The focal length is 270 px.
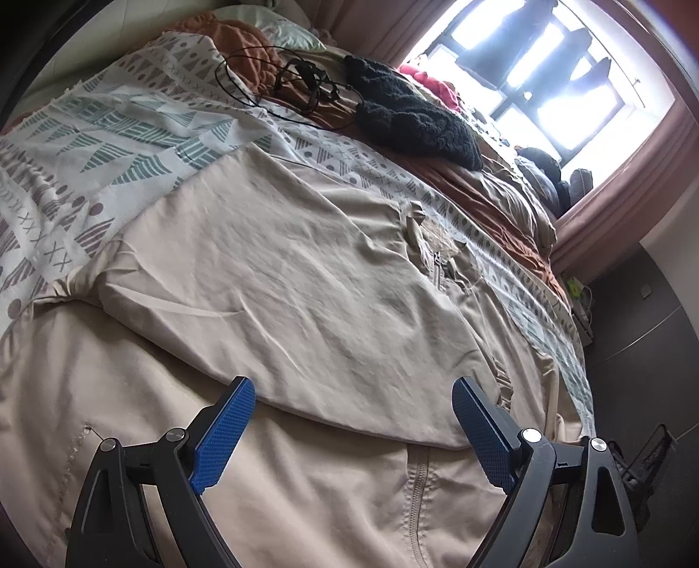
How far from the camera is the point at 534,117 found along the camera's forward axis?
142.3 centimetres

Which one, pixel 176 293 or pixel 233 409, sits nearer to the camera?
pixel 233 409

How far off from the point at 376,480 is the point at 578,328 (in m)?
1.664

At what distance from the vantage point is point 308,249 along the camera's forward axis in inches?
10.59

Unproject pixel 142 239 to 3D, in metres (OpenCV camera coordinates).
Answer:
(-0.160, -0.050, 0.156)

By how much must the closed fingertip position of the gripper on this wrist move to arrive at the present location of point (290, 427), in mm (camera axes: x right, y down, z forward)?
(-40, 49, 35)

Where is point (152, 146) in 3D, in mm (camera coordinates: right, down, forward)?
(-248, -198, 223)

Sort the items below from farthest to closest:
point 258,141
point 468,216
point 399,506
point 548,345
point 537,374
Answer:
point 468,216 > point 548,345 > point 537,374 > point 258,141 > point 399,506

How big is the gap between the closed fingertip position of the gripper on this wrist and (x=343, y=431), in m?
0.078

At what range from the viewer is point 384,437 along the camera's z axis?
0.614ft

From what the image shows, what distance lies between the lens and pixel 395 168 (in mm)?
507

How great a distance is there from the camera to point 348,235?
314 mm

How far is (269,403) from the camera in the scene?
0.536ft

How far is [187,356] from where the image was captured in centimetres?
14.4

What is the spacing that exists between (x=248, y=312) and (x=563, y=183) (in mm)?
2013

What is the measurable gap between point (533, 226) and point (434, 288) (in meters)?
0.850

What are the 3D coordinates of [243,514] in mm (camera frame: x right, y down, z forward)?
(-56, 110, 100)

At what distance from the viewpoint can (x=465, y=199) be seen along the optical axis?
2.079 ft

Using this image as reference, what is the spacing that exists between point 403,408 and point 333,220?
0.728 feet

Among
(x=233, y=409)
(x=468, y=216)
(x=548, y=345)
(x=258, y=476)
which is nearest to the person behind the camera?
(x=233, y=409)

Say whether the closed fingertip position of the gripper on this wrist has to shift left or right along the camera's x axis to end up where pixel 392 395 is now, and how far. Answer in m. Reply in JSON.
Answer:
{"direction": "right", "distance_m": 0.035}

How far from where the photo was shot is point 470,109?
4.348 feet

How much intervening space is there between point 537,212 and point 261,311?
1154 mm

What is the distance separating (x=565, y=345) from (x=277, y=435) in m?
0.795

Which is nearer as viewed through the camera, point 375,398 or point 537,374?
point 375,398

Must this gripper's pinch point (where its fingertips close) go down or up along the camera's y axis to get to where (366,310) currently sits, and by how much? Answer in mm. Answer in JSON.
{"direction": "up", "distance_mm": 28}

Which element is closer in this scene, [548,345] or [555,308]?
[548,345]
